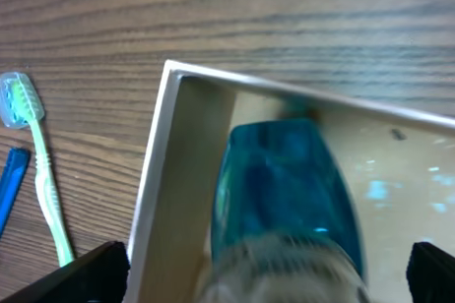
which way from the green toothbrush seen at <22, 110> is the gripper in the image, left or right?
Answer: right
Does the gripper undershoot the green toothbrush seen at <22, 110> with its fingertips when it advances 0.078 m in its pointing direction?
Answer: yes
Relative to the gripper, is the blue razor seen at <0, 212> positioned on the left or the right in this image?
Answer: left
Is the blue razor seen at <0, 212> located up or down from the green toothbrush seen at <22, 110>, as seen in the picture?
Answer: down
